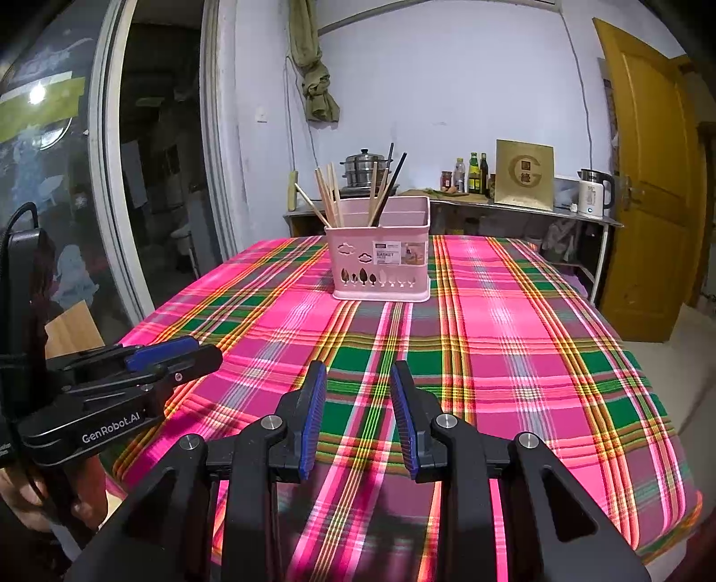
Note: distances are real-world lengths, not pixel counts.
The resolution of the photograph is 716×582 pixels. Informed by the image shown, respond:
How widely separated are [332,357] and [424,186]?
1579 millimetres

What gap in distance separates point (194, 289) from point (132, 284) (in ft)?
1.96

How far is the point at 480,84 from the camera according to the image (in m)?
1.15

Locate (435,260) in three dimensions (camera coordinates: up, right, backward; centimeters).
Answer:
(7.9, 15.8, -53.4)

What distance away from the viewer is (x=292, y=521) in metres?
0.14

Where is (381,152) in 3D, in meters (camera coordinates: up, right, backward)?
(0.949, 0.161, -1.590)

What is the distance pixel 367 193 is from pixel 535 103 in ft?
4.05

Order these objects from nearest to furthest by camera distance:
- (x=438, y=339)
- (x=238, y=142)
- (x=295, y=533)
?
(x=295, y=533) → (x=438, y=339) → (x=238, y=142)

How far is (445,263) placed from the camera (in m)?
0.52

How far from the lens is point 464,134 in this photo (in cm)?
134.8

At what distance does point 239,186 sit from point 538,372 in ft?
4.53

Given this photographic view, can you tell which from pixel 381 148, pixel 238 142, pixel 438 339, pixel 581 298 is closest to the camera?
pixel 438 339

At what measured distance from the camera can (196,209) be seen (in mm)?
1701

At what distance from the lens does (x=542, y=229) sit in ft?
4.25

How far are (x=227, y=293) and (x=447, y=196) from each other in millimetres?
1112

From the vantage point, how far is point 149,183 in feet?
6.70

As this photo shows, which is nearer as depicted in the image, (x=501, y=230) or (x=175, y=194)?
(x=501, y=230)

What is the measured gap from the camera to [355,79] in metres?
1.39

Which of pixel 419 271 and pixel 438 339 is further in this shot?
pixel 419 271

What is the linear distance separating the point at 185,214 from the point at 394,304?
3021mm

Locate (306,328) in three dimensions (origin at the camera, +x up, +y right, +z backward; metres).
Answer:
(-0.036, -0.065, -0.352)

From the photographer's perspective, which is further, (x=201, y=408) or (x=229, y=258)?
(x=229, y=258)

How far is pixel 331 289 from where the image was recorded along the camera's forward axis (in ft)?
1.48
